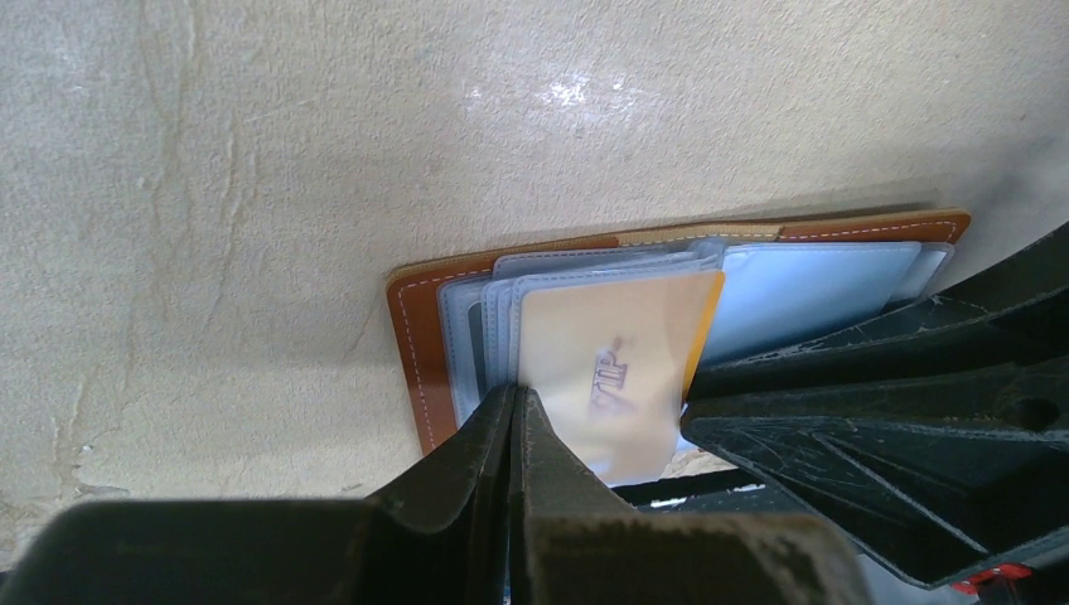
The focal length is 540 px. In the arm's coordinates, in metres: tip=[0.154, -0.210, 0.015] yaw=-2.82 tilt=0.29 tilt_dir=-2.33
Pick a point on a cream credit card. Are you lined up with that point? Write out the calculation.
Cream credit card: pixel (605, 366)
Where the gripper would land: (503, 362)
Gap right in the picture ≈ 0.026 m
Gap up in the picture ≈ 0.005 m
Picture right, in the arm's axes = (cos(yaw), sin(yaw)) = (cos(-2.82), sin(-2.82)) = (-0.949, -0.316)
Picture up, in the arm's axes = (-sin(yaw), cos(yaw)) = (0.316, -0.949)
Move = gap right × picture right + gap up × picture up = 0.026 × (-0.949, -0.316) + 0.005 × (0.316, -0.949) = (-0.023, -0.013) m
Goal = tip + move = (0.154, -0.210) + (-0.023, -0.013) = (0.131, -0.223) m
Distance to move = √((-0.023)² + (-0.013)²) = 0.026 m
Lined up (within 0.02 m)? 0.026 ≥ 0.02, so no
